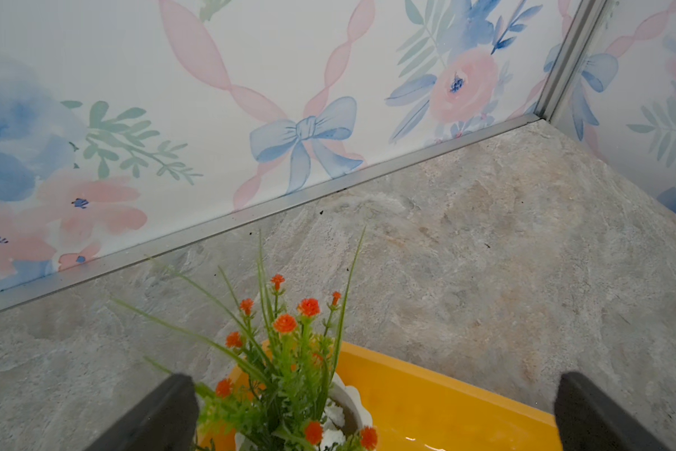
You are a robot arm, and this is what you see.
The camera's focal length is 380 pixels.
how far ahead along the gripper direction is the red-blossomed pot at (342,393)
That'd be 4.0 in.
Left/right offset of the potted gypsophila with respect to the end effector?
Approximately 1.6 in left.
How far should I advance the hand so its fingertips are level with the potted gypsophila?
Looks like 2.2 in.
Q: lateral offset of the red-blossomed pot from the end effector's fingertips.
Should be 0.9 in left.
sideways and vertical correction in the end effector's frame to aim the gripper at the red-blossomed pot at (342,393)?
It's 0.9 in left and 5.9 in down in the gripper's frame.
